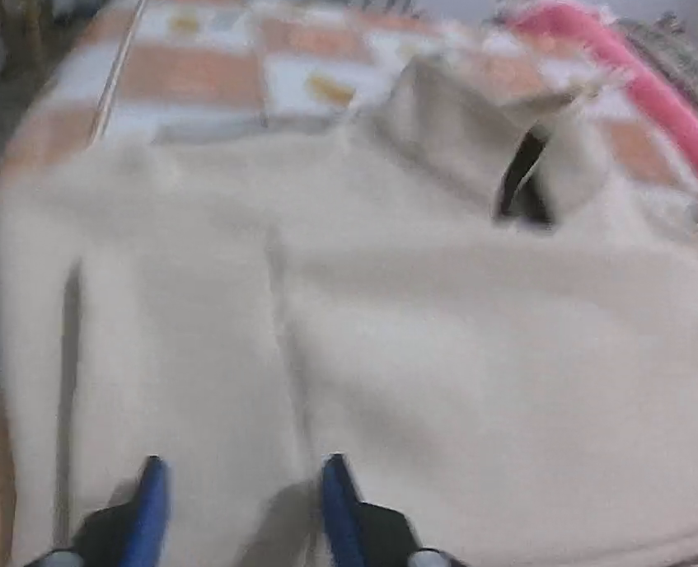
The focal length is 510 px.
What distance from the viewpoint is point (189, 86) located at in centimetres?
29.3

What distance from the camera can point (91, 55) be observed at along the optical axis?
30.1 centimetres

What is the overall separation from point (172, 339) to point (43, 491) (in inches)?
2.34

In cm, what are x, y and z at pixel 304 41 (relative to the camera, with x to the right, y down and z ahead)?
(-2.8, -20.2, 39.0)

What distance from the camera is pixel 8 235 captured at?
154 mm

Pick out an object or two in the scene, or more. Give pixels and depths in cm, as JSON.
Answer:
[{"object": "large cream garment", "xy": [449, 333], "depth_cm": 18.5}]

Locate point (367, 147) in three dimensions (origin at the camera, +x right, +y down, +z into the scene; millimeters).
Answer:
(12, -72, 264)

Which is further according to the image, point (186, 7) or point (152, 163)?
point (186, 7)

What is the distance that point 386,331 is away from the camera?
173 millimetres

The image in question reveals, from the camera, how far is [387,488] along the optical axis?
5.42 inches

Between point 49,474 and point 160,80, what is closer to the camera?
point 49,474

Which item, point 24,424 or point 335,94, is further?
point 335,94

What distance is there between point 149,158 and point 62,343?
3.97 inches

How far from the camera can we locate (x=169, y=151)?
217mm

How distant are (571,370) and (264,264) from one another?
0.425 ft

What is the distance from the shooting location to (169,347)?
144mm

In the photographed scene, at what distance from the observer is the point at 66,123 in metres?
0.242

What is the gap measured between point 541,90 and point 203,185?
382 millimetres
